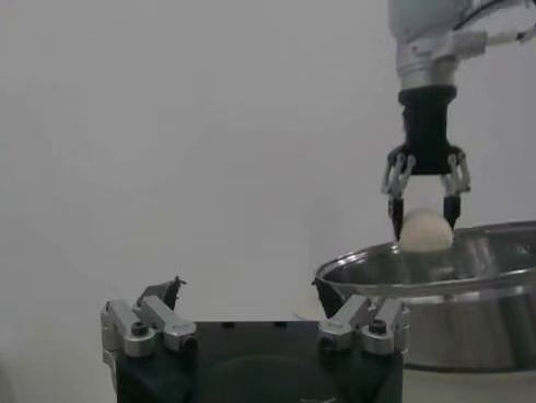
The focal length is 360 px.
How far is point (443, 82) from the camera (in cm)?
41.1
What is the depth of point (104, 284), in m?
0.678
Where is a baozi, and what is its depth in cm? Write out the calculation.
Location: (423, 231)
Edge pixels: (426, 208), (426, 252)
Apparent size = 252 - 208 = 44 px
Physical size ~ 5.5 cm
Distance = focal length * physical size / apparent size = 360 * 5.5 / 44 = 45.0 cm
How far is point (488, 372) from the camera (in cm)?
26.8
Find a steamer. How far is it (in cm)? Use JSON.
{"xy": [468, 290], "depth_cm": 27.3}
